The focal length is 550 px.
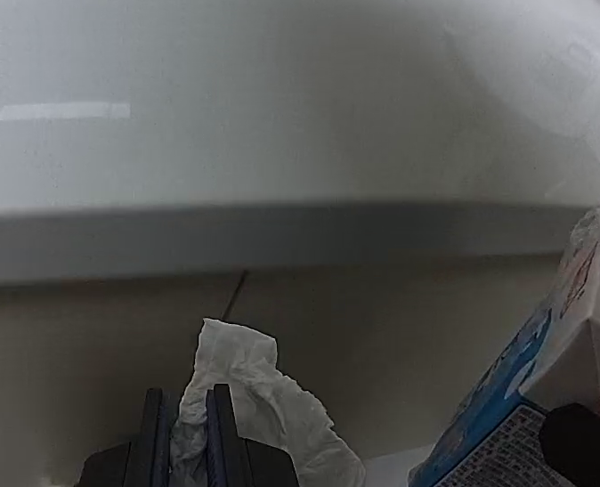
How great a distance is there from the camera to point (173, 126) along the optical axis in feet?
0.555

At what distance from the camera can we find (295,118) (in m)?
0.189

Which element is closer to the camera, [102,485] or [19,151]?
[102,485]

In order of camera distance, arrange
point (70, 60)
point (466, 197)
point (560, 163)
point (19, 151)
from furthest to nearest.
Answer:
point (560, 163), point (466, 197), point (70, 60), point (19, 151)

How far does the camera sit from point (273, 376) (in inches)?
5.55

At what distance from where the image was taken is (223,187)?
0.161 meters

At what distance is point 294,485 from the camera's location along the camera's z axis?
85 millimetres

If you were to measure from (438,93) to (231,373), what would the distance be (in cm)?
15.7

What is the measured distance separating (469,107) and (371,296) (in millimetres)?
108

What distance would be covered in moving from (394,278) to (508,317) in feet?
0.500

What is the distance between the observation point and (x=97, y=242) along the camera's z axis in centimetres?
15.4

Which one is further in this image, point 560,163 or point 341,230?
point 560,163

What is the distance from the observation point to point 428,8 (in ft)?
0.930

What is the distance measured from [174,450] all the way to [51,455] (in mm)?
413

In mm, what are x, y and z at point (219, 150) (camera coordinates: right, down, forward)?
(-25, -29, 169)

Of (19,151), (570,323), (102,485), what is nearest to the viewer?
(102,485)

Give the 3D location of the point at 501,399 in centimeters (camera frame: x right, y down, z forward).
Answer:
(5.8, 4.2, 14.3)

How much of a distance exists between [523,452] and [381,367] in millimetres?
274

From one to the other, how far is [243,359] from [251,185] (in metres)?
0.053

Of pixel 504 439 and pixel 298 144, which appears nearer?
pixel 504 439

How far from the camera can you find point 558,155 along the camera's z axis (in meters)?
0.240

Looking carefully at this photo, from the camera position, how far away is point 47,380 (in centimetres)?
28.6

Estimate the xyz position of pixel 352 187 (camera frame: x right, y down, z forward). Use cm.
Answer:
(1.8, -1.8, 17.8)
